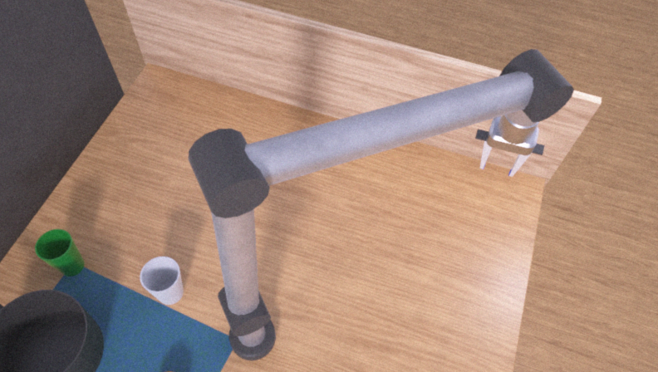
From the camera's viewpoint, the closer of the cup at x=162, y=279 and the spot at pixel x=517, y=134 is the spot at pixel x=517, y=134.
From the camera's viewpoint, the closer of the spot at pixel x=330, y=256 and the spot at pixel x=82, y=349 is the spot at pixel x=82, y=349.
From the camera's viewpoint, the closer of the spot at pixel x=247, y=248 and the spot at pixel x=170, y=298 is the spot at pixel x=247, y=248.
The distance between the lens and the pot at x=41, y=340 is 119.4 cm.
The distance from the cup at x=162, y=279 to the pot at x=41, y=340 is 27.8 cm.
